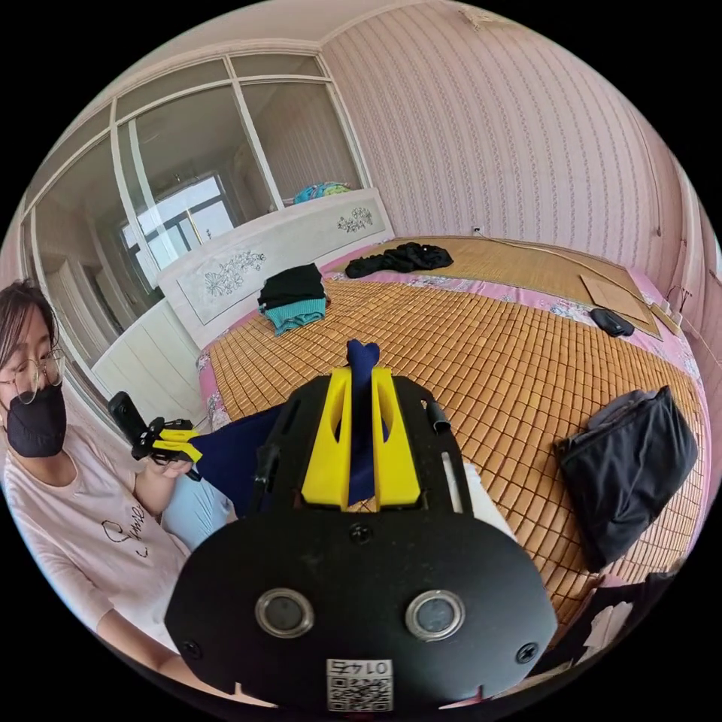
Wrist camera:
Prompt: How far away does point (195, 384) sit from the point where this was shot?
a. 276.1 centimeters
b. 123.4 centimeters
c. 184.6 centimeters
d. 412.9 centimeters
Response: b

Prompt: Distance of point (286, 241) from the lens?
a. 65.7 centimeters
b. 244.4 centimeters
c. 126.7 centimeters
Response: c

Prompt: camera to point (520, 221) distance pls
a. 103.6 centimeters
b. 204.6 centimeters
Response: a

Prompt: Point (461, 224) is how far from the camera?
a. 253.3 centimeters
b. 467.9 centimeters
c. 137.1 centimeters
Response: c

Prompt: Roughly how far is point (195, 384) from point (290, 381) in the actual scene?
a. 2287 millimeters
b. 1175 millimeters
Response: b

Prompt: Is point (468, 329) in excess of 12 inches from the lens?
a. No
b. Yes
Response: b

